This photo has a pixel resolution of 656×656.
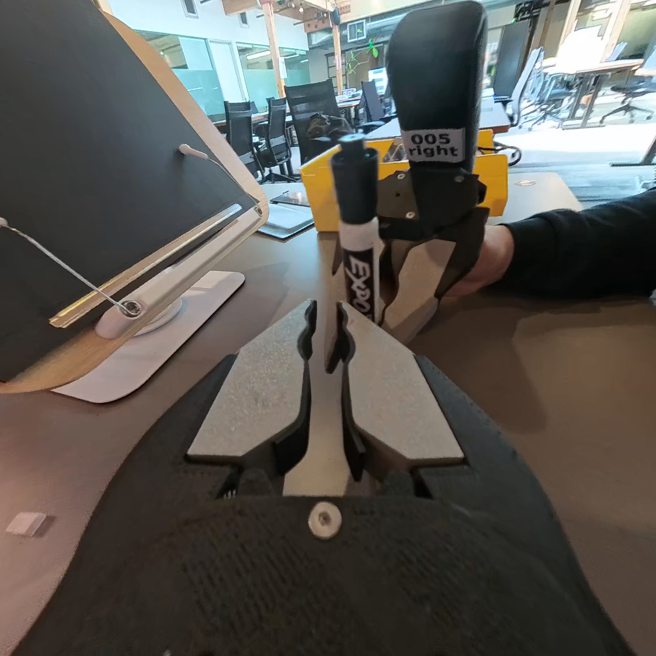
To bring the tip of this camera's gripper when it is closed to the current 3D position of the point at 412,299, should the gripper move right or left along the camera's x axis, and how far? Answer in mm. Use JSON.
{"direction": "right", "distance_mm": 49}

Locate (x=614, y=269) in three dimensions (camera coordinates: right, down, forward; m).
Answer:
(0.252, -0.052, 0.242)

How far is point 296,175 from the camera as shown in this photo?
12.740 ft

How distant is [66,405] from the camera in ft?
0.809

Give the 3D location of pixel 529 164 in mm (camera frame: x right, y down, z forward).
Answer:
(2367, -1925, 3234)

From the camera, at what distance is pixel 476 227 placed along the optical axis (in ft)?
0.556

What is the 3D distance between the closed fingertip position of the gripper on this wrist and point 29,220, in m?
0.187

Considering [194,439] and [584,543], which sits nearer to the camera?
[194,439]

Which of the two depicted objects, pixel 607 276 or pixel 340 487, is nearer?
pixel 340 487

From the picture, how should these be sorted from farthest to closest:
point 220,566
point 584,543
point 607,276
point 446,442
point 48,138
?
point 607,276 → point 48,138 → point 584,543 → point 446,442 → point 220,566

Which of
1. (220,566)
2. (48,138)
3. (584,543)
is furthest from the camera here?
(48,138)

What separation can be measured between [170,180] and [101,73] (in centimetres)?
9.9

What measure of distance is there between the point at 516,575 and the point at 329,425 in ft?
0.535

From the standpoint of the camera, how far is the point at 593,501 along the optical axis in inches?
5.78

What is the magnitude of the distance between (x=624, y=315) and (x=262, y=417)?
334mm

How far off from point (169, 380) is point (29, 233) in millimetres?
142

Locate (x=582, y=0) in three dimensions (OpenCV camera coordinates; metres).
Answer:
(4.083, -5.251, 4.418)

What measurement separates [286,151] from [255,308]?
13.280 feet

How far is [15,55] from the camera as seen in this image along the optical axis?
0.632ft

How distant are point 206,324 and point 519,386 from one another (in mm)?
306

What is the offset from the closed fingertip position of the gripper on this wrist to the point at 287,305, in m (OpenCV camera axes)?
(-0.048, -0.012, 0.173)

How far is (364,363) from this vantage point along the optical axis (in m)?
0.091

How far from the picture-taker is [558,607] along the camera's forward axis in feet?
0.133

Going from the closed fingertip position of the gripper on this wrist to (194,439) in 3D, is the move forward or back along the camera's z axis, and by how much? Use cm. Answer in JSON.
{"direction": "back", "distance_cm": 8.5}

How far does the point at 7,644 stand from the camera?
0.132m

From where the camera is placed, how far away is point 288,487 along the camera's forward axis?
171 mm

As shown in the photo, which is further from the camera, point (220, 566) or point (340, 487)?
point (340, 487)
